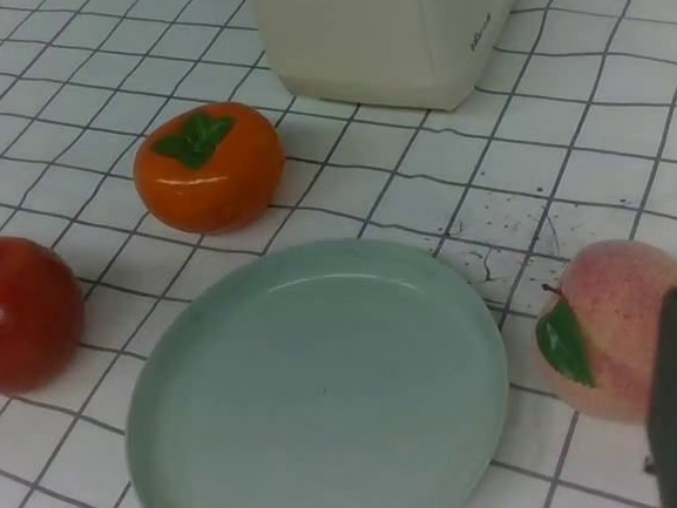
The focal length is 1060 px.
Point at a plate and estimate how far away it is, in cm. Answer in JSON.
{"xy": [319, 399], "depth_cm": 51.9}
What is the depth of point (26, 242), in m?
0.577
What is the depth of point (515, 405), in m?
0.492
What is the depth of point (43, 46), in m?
0.852
